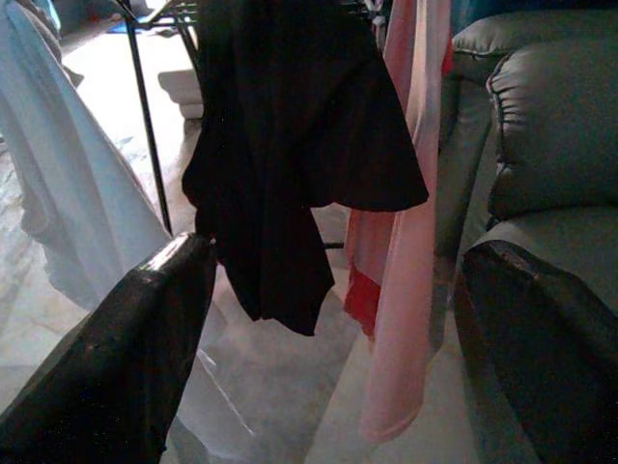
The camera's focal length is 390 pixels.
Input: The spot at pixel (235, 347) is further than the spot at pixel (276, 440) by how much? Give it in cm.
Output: 13.3 centimetres
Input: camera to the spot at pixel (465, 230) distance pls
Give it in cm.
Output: 63.2 centimetres
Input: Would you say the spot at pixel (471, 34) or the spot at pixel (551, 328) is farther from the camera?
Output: the spot at pixel (471, 34)
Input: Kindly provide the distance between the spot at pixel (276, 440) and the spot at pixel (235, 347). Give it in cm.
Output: 20.9 centimetres
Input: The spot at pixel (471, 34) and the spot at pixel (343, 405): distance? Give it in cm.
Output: 70.4 centimetres
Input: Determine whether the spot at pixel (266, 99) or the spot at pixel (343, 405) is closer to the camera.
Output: the spot at pixel (266, 99)
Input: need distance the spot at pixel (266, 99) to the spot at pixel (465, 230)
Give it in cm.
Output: 44.1 centimetres
